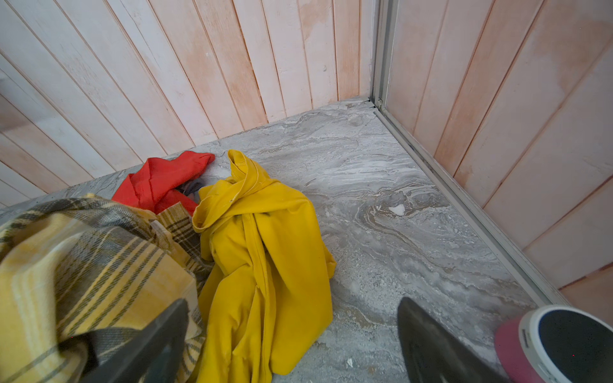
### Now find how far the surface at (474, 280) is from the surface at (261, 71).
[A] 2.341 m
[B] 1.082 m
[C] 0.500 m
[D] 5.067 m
[C] 0.500 m

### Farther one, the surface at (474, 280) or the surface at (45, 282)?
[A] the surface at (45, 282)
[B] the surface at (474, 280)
[B] the surface at (474, 280)

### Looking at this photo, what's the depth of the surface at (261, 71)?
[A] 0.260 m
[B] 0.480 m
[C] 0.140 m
[B] 0.480 m

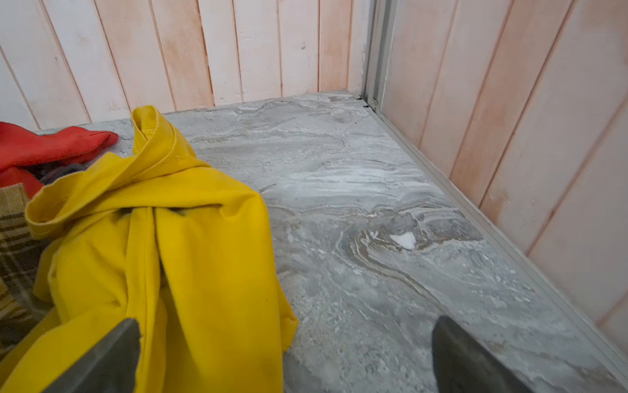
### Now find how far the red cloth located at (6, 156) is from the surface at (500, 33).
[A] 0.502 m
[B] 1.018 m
[A] 0.502 m

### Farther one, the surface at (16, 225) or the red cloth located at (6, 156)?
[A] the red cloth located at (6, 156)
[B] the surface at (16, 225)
[A] the red cloth located at (6, 156)

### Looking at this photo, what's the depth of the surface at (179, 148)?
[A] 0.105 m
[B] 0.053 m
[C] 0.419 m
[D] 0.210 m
[D] 0.210 m

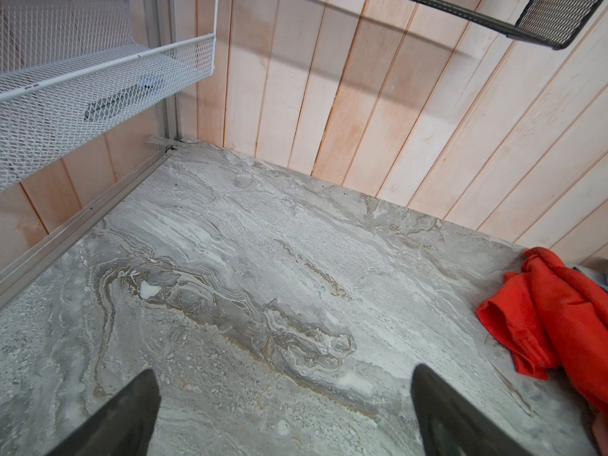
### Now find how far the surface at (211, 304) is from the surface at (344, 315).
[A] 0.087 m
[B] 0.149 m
[B] 0.149 m

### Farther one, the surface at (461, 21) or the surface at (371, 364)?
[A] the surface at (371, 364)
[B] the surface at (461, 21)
[B] the surface at (461, 21)

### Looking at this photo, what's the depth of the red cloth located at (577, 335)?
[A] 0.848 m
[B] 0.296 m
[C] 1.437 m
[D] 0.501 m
[B] 0.296 m

